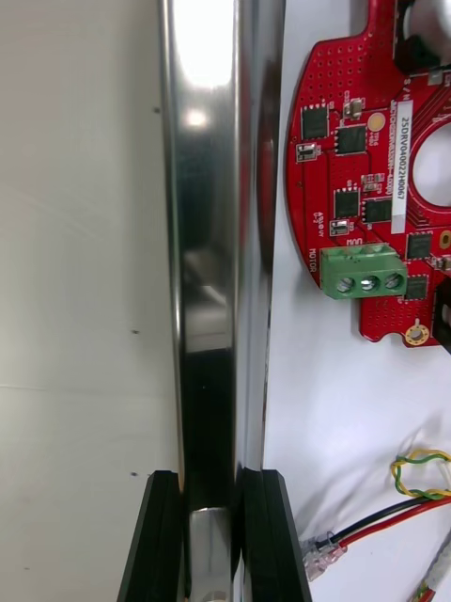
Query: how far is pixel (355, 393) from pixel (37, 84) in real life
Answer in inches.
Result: Approx. 5.3in.
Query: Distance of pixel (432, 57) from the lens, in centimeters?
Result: Approx. 8.6cm.
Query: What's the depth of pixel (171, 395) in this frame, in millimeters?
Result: Approx. 129mm.
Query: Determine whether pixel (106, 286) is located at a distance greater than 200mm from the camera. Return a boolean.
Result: False
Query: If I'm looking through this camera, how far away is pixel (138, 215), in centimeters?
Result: Approx. 10.7cm.
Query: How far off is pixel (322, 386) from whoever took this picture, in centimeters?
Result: Approx. 12.8cm.
